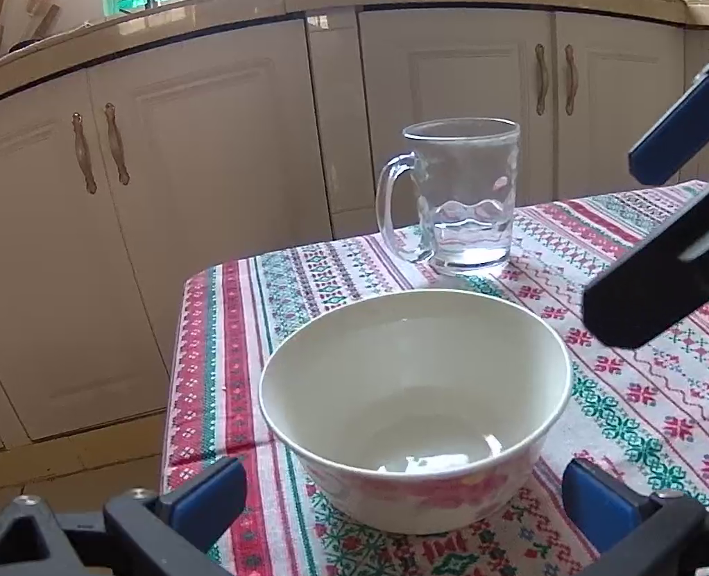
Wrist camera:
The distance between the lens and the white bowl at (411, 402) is 21.8 centimeters.
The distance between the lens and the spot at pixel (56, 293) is 85.4 centimeters.
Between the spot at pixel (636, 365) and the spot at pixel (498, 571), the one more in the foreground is the spot at pixel (498, 571).
